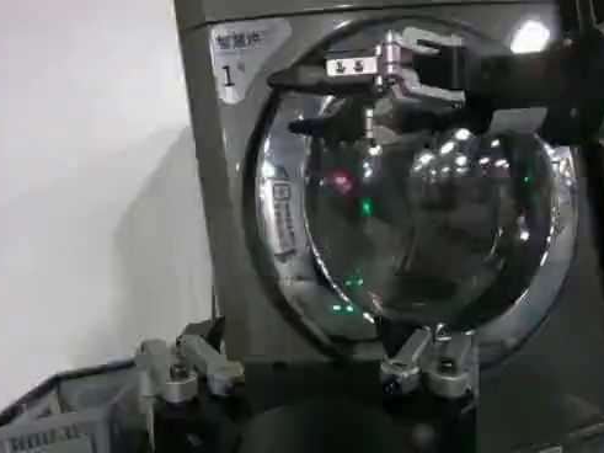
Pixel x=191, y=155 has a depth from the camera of 1100mm.
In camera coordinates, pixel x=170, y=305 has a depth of 1064mm.
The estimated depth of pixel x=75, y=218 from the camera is 1036mm.
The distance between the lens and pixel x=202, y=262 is 1086mm.
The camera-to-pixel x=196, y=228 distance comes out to 1090mm.
